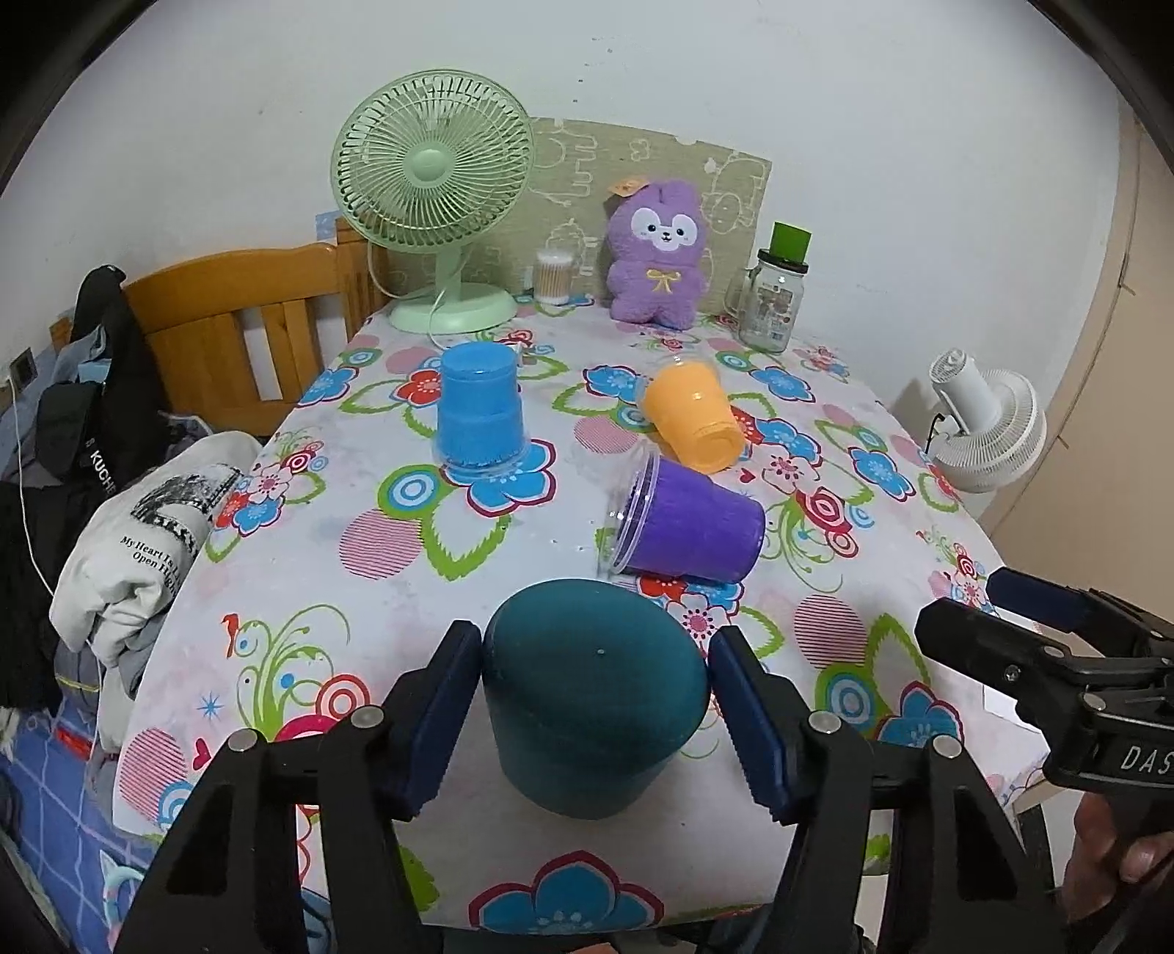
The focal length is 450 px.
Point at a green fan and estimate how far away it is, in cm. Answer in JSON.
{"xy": [434, 157], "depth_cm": 32.0}
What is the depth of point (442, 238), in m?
0.410
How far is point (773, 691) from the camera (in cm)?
8.4
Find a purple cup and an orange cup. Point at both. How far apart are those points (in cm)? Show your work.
Purple cup: at (674, 525), depth ≈ 22.9 cm
Orange cup: at (687, 402), depth ≈ 32.8 cm
Gap across the image ≈ 9.4 cm
Depth gap = 32.8 - 22.9 = 9.9 cm
Straight-line distance = √(gap across the image² + depth gap²) = √(9.4² + 9.9²) = 13.7 cm
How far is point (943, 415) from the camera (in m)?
0.665
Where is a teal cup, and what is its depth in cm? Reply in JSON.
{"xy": [596, 687], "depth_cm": 10.4}
